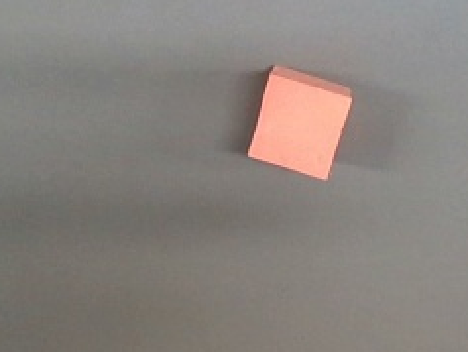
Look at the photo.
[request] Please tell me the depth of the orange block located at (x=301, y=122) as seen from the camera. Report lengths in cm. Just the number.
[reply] 51.8
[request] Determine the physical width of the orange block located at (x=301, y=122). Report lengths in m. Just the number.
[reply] 0.059
